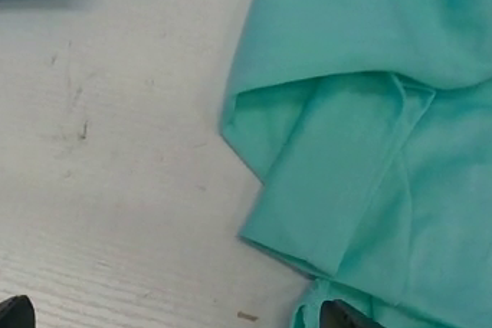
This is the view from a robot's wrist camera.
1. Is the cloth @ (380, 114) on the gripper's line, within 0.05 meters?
No
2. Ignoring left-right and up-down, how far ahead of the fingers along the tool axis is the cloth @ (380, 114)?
6.4 inches
